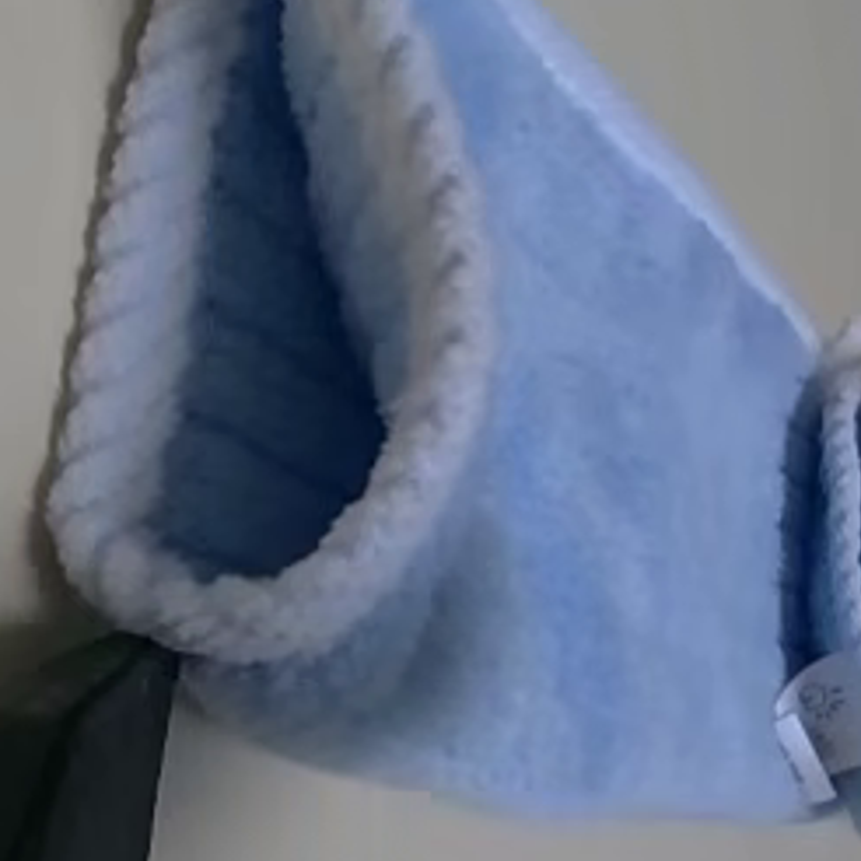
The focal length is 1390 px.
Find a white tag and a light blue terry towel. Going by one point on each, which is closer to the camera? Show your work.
White tag: at (824, 719), depth: about 27.7 cm
Light blue terry towel: at (565, 491), depth: about 18.6 cm
Comparison: 18.6 < 27.7
Closer: light blue terry towel
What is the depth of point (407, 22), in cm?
13.2
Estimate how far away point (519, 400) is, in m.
0.179
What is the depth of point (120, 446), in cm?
13.0
